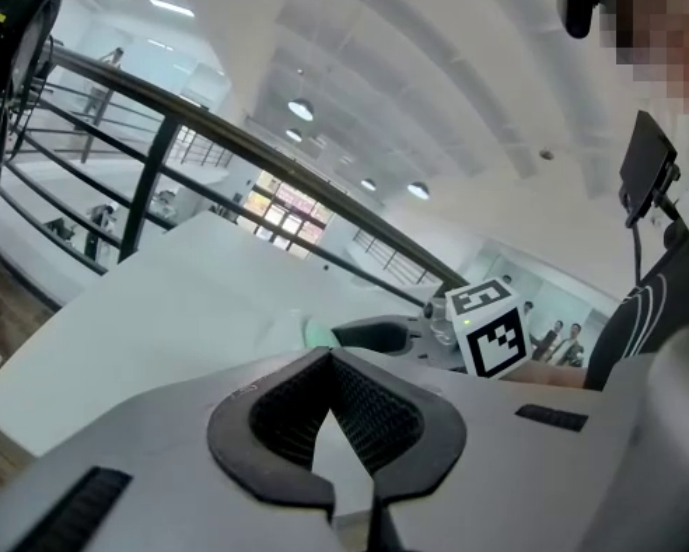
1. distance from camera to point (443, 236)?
518.9 centimeters
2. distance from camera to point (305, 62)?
324.7 centimeters
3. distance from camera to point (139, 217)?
53.6 centimeters
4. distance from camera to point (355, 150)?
611.2 centimeters
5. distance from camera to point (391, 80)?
304.8 centimeters
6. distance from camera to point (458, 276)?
112.9 centimeters
